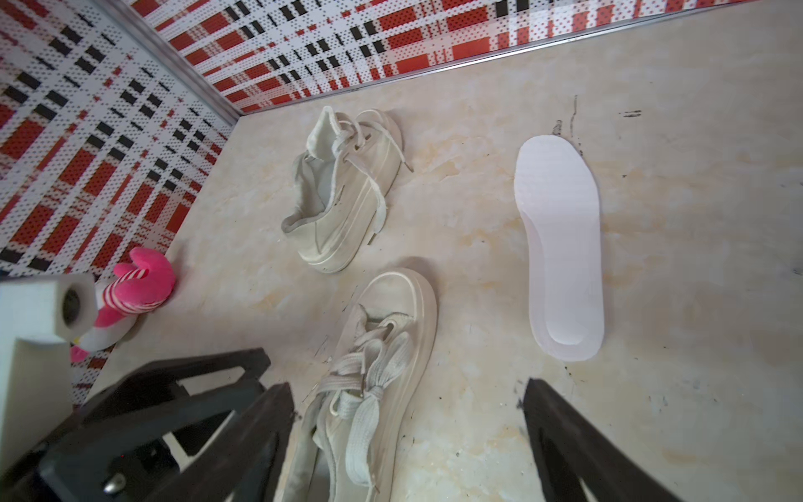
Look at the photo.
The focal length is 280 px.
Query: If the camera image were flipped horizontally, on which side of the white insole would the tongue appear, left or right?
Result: right
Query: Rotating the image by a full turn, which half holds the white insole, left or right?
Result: right
